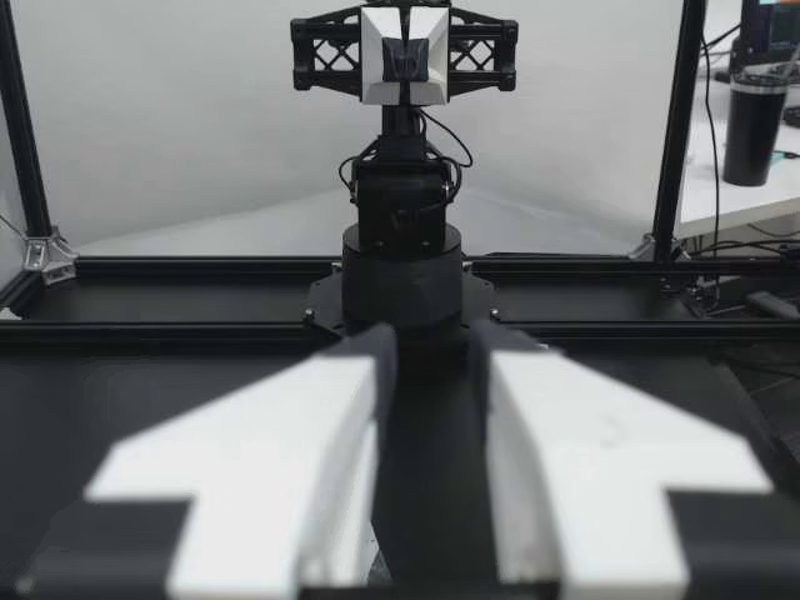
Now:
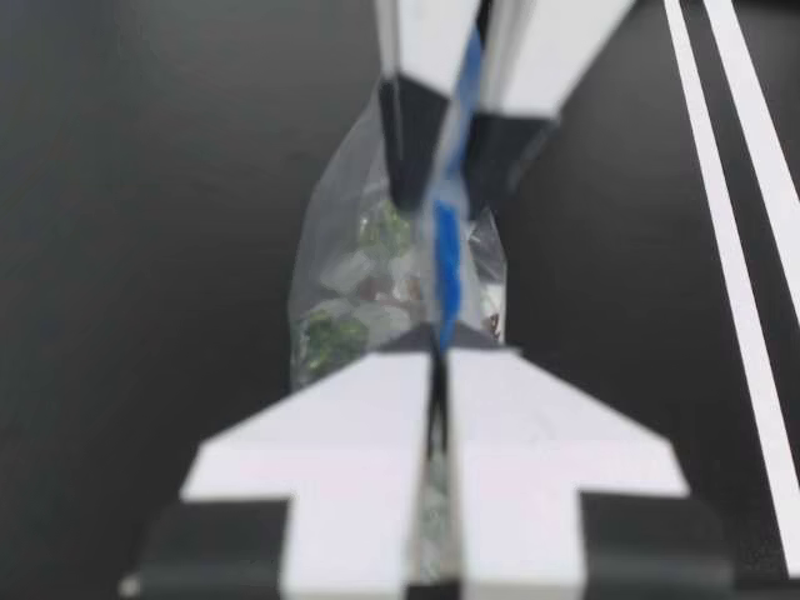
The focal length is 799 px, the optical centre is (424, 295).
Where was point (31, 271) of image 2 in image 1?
out of view
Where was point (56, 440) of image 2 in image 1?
out of view
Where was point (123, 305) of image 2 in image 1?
out of view
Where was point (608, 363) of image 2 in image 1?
out of view
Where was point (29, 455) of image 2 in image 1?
out of view
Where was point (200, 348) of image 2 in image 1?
out of view
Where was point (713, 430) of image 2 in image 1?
out of view
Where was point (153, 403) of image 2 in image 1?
out of view
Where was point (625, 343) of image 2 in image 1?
out of view
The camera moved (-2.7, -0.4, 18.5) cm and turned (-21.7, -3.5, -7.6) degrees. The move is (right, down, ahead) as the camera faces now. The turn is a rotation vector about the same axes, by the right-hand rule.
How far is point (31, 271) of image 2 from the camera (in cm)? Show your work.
In image 1: out of view, so can't triangulate
Depth ≈ 30.0 cm
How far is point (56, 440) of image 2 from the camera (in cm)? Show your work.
In image 1: out of view, so can't triangulate
Depth ≈ 25.9 cm
